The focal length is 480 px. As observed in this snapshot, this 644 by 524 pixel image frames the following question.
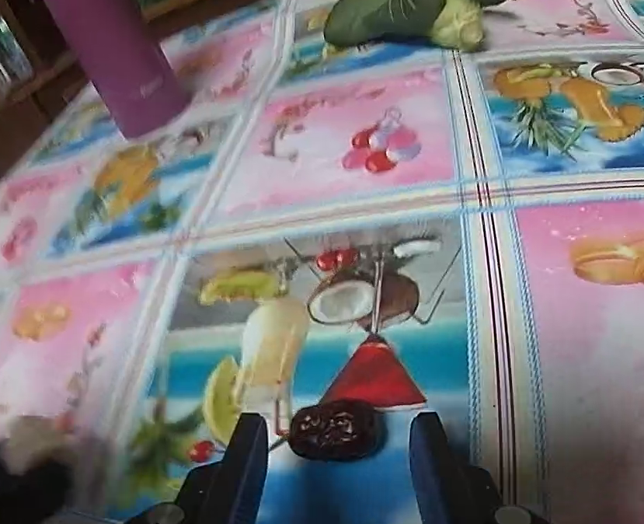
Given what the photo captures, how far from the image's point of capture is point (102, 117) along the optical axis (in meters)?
0.45

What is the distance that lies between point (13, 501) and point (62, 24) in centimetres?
33.9

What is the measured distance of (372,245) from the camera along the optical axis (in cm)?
19.3

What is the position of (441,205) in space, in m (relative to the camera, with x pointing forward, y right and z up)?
(0.197, 0.050, 0.024)

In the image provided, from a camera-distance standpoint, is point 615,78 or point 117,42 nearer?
point 615,78

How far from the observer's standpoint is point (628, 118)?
0.20 metres

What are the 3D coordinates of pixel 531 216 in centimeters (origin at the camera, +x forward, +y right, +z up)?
(17.6, 8.3, 1.9)

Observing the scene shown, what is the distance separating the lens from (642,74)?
228 mm

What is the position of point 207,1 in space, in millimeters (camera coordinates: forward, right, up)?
(1116, -304, 697)

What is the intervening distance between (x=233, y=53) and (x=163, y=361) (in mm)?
337

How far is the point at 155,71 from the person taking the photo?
13.68 inches

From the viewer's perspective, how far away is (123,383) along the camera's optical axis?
18.6 centimetres

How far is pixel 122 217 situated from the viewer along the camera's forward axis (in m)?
0.28

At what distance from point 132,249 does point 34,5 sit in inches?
60.66

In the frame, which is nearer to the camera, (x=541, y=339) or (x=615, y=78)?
(x=541, y=339)

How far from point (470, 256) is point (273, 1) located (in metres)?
0.40

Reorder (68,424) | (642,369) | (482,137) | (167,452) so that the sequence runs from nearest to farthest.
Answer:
(642,369) → (167,452) → (68,424) → (482,137)

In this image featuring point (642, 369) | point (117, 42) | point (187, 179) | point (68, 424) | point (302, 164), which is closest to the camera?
point (642, 369)

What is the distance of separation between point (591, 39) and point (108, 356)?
358 millimetres

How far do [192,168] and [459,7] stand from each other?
0.21 meters

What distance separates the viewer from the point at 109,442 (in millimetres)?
167

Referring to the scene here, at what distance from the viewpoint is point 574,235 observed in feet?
0.54

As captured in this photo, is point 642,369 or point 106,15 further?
point 106,15
